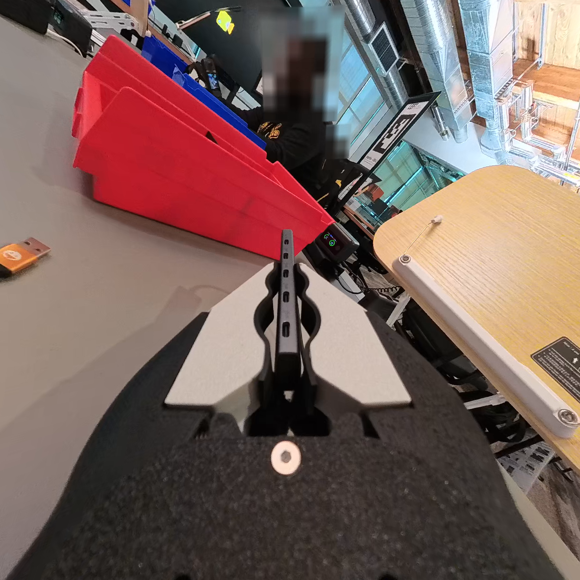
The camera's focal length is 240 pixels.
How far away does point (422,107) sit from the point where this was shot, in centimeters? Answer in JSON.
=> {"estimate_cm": 82.8}
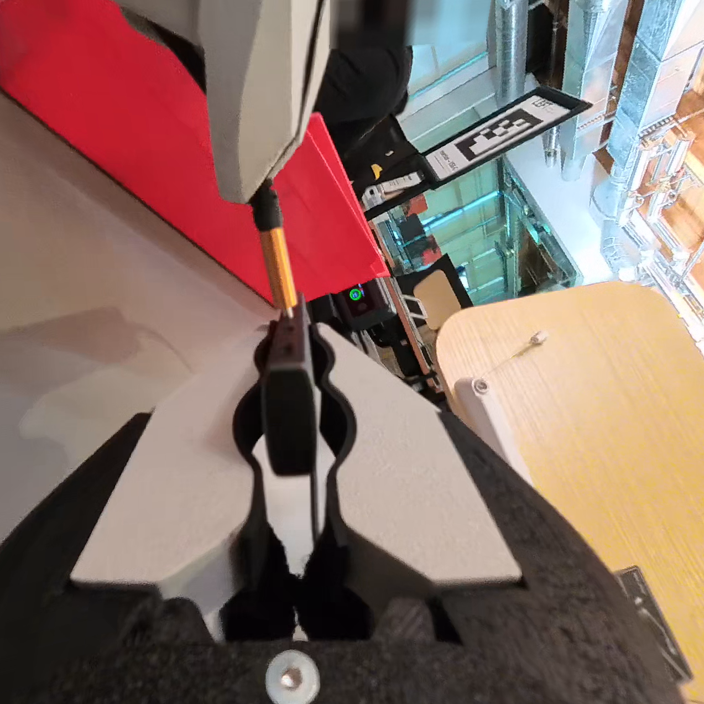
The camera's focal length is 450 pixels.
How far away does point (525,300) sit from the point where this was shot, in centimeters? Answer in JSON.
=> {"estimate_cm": 41.9}
